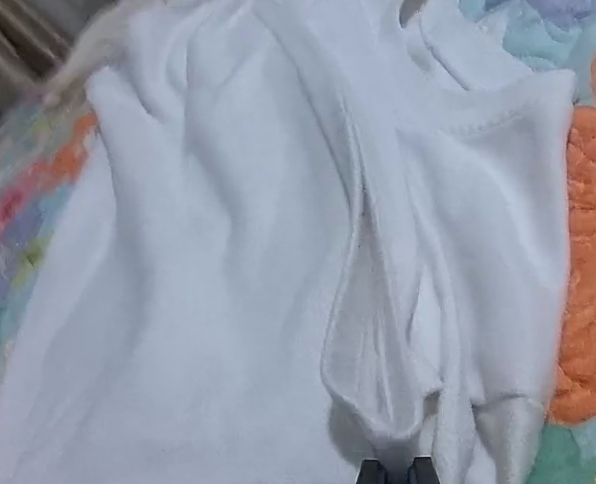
| depth order point <63, 5> vs point <450, 97> - farther | point <63, 5> |
| straight-line distance point <187, 366> to point <63, 5> (inches) | 72 |
| distance camera to point <2, 110> (inches) | 60 |
| point <528, 281> observed depth (inches) | 7 |
